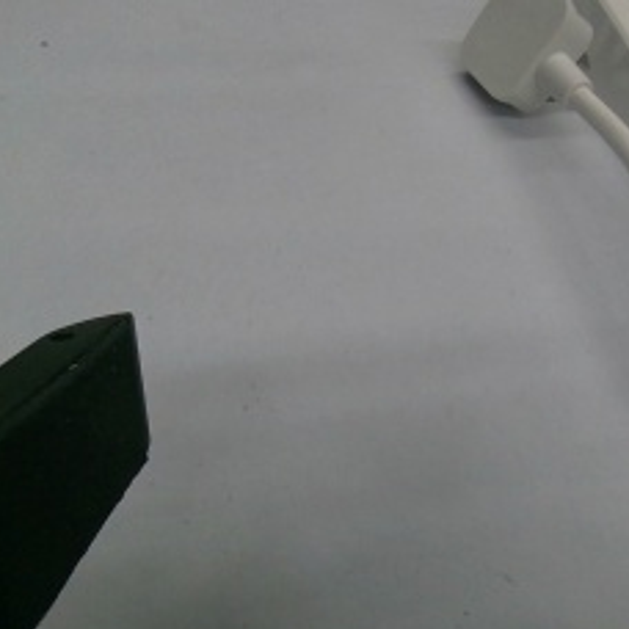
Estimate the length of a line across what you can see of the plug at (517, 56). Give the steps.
True size ~ 4.1 cm
Opposite edges: (462, 56), (580, 56)
Size in the image = 580 - 462 = 118 px
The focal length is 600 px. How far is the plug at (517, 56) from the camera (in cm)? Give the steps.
Distance from the camera = focal length * true size / size in the image = 600 * 4.1 / 118 = 20.8 cm
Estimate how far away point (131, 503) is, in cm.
12.1
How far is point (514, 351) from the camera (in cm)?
15.5
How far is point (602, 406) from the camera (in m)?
0.150
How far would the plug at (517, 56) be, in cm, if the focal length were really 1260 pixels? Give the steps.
Distance from the camera = focal length * true size / size in the image = 1260 * 4.1 / 118 = 43.8 cm
